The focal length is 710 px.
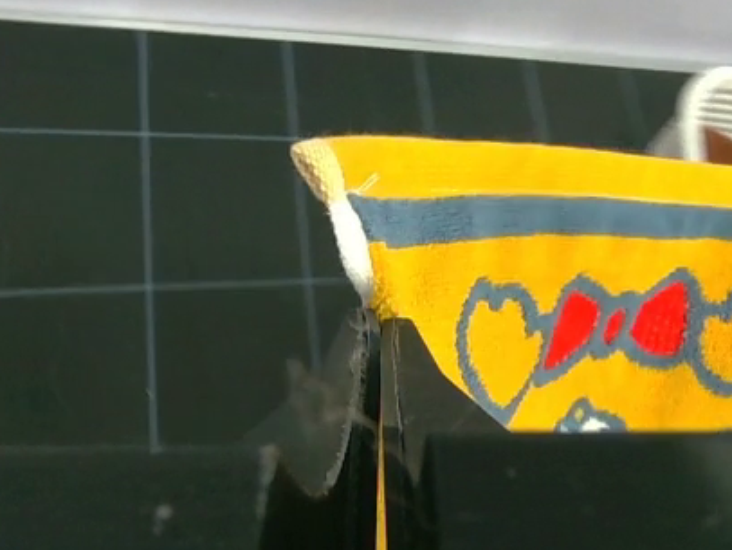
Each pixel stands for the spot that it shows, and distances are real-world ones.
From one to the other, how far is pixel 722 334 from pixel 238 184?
0.347 m

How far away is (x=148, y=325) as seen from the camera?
0.450 meters

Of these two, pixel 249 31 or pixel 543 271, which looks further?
pixel 249 31

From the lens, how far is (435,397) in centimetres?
10.0

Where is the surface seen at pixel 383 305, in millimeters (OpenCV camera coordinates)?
(4, 6, 144)

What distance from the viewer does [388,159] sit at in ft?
0.515

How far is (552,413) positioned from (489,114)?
41.1 cm

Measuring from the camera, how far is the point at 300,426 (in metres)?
0.090

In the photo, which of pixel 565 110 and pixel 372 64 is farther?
pixel 565 110

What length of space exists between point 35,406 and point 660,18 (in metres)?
0.581

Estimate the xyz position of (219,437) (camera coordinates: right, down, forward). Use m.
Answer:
(-0.090, 0.099, 0.443)

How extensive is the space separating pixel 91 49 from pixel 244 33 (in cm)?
10.9

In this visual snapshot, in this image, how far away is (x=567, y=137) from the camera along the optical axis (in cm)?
59.3

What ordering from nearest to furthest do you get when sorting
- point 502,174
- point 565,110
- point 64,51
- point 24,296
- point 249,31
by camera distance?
point 502,174 → point 24,296 → point 64,51 → point 249,31 → point 565,110

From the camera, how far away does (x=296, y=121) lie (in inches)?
20.52

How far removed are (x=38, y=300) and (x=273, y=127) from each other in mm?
195

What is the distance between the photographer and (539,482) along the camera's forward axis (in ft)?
0.110

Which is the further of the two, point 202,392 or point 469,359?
point 202,392

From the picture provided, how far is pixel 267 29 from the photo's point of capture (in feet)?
1.771

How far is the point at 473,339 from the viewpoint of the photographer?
17.8 centimetres

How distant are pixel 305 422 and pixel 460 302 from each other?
0.088 meters

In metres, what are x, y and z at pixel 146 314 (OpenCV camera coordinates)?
(-0.137, 0.025, 0.451)

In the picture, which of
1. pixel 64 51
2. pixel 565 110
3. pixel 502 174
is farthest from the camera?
pixel 565 110
